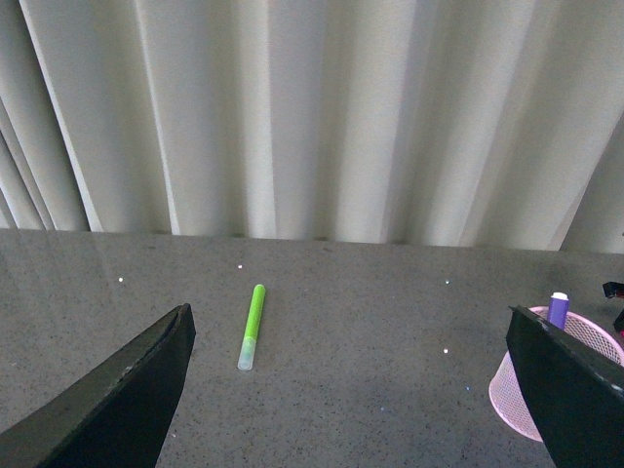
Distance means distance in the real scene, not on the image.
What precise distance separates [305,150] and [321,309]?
0.237 meters

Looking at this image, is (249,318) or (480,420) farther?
(249,318)

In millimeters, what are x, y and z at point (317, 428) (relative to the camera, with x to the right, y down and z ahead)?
(5, 182, 374)

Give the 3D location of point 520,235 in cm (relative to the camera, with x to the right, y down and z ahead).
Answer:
(36.5, -0.7, 67.8)

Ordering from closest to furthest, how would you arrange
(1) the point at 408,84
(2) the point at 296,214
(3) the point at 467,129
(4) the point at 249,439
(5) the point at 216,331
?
(4) the point at 249,439 < (5) the point at 216,331 < (1) the point at 408,84 < (3) the point at 467,129 < (2) the point at 296,214

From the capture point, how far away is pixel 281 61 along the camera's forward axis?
0.495 meters

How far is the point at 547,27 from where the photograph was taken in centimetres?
51.2

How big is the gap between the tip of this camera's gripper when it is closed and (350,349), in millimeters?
376

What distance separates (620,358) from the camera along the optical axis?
33.4 centimetres

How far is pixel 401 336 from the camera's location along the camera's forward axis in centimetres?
48.1

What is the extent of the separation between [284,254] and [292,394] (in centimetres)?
25.7

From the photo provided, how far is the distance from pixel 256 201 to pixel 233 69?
196 mm

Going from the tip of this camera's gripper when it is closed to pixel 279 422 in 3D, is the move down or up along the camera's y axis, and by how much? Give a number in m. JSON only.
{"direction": "down", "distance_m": 0.157}

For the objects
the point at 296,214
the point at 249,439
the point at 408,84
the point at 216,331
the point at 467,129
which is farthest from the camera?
the point at 296,214

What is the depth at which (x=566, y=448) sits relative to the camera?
80mm

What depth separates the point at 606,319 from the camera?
1.732 ft

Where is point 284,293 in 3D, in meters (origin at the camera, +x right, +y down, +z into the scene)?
(-0.038, 0.075, 0.539)

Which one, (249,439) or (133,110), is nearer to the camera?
(249,439)

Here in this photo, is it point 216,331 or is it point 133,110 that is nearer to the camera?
point 216,331

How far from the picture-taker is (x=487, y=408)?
0.402 meters

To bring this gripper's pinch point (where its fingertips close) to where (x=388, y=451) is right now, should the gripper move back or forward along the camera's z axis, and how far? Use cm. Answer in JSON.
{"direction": "forward", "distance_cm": 25.5}

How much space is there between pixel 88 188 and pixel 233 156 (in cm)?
23.0

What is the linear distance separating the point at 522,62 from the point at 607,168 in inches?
9.99

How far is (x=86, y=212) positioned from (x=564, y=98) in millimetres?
757

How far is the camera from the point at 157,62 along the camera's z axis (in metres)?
0.497

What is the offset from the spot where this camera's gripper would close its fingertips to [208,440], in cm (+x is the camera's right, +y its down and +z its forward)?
(-10.5, 16.5, 25.8)

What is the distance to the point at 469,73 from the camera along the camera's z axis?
1.725 feet
